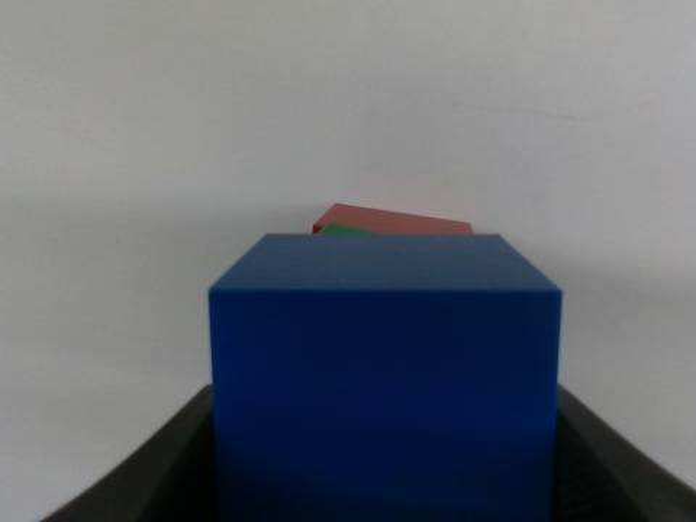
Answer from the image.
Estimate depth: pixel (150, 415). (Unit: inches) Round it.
10 inches.
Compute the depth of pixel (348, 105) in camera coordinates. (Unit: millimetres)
226 millimetres.
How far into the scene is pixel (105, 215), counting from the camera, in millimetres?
239 millimetres.
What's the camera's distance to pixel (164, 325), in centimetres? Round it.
25 centimetres.
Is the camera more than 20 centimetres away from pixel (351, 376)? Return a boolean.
False
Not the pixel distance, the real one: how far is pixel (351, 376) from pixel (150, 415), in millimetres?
178 millimetres.
